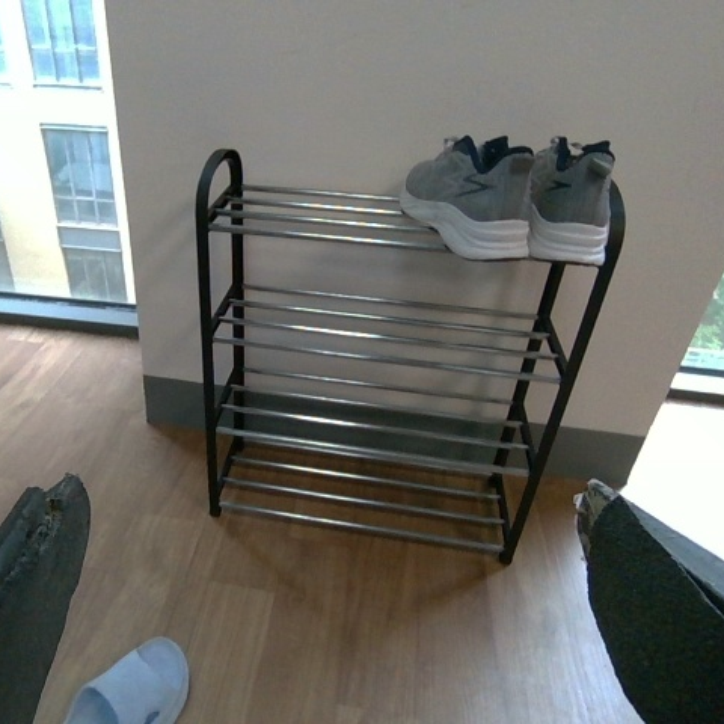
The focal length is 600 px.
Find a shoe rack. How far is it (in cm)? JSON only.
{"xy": [400, 474], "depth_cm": 102.7}
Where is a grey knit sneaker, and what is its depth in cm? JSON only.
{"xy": [471, 192], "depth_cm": 59.4}
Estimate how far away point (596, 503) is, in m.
0.10
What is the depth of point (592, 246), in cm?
57.6
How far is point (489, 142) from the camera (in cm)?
62.3
